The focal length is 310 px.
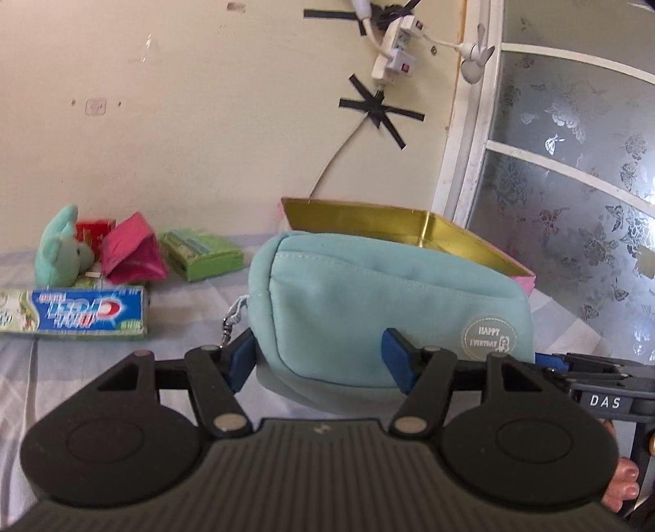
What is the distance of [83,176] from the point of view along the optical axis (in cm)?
32.8

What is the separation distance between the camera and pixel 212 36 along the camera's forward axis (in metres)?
0.333

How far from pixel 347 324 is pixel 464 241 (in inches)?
16.56

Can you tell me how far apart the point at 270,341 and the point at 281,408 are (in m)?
0.101

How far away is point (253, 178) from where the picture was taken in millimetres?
476

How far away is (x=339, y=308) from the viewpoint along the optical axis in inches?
4.93

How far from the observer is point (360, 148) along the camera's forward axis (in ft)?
1.821

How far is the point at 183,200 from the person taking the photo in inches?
16.98

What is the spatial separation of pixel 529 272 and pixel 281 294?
0.346 metres

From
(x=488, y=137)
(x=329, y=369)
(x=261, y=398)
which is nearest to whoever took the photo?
(x=329, y=369)

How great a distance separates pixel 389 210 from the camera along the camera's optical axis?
0.546 m

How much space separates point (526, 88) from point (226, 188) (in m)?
0.685

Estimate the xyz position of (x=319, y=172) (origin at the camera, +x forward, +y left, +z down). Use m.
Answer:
(0.534, -0.001, -0.167)

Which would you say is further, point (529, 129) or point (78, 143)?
point (529, 129)

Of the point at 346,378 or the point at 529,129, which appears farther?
the point at 529,129

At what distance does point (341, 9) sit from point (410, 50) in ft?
0.611

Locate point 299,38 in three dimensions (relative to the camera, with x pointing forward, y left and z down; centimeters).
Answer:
(39.7, 3.3, -36.7)

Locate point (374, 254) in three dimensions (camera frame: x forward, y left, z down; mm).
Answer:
(135, -25, -4)

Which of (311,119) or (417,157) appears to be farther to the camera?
(417,157)

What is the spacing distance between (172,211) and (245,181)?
0.127 m

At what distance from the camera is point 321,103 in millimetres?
473

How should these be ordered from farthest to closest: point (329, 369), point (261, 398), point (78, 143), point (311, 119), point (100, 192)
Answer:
point (311, 119), point (100, 192), point (78, 143), point (261, 398), point (329, 369)

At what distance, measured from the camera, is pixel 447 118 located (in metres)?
0.638
